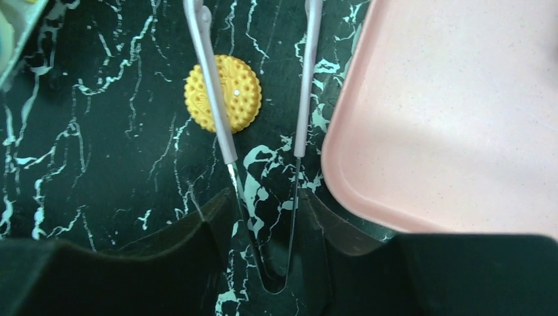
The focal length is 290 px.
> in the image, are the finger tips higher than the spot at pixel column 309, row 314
Yes.
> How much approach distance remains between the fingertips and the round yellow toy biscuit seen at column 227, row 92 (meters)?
0.060 meters along the approach axis.
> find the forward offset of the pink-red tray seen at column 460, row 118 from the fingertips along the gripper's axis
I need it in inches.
1.2 inches in the pointing direction.
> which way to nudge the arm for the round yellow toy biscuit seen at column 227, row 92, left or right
left
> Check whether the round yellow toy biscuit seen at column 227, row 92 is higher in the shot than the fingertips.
Yes.
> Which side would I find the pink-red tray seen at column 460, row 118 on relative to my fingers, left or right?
I'm going with right.
